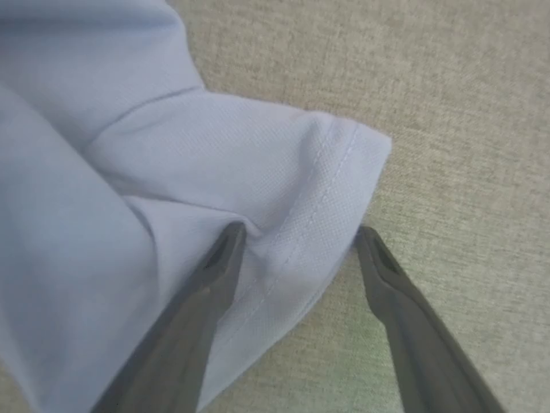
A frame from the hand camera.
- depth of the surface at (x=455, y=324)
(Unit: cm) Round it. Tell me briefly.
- It's roughly 12 centimeters from the lens.
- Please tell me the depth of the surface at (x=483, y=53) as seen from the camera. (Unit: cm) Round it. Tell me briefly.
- Depth: 11 centimeters.
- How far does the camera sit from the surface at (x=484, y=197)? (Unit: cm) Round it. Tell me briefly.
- I'd estimate 11 centimeters.
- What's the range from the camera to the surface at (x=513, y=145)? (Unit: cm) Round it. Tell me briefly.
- Roughly 11 centimeters from the viewpoint.
